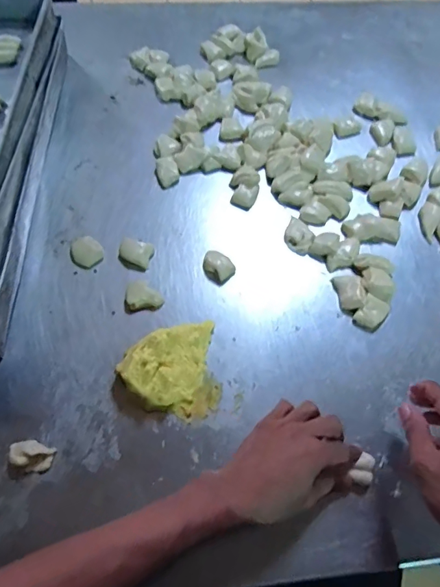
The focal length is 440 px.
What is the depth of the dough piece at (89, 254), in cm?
58.1
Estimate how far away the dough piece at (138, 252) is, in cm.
58.3
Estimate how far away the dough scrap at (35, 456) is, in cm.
44.7
